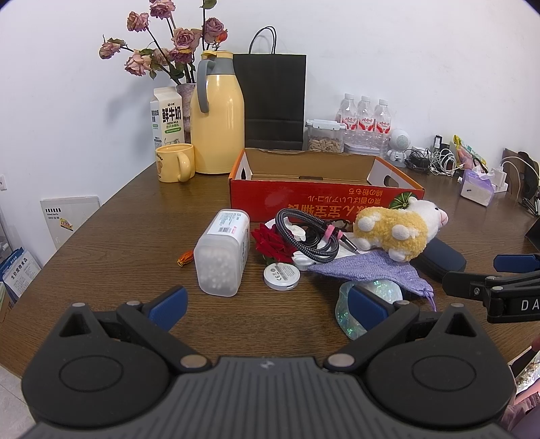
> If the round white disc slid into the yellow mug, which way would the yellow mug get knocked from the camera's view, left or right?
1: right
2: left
2
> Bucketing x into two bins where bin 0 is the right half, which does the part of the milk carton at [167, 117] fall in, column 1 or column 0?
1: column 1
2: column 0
1
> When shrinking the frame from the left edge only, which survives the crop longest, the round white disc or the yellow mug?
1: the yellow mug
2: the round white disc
2
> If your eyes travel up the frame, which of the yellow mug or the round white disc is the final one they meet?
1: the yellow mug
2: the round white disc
1
